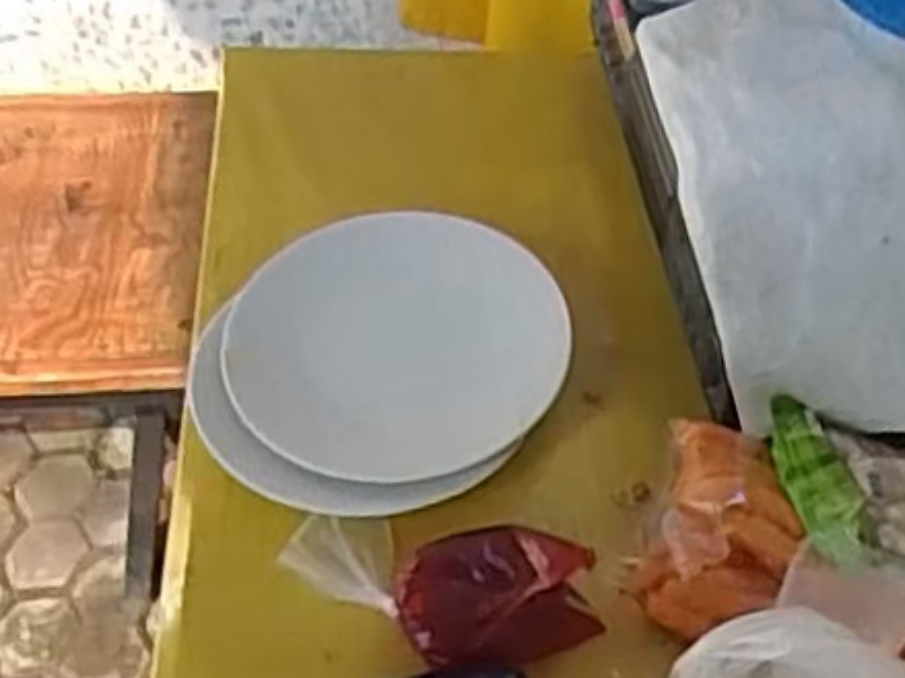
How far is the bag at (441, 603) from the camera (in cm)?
65.2
